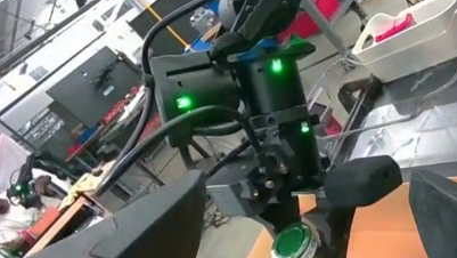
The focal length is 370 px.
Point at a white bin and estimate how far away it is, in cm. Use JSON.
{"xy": [430, 42], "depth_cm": 57.4}
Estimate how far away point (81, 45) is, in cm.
469.7
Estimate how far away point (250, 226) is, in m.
2.473
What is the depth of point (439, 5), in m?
0.630
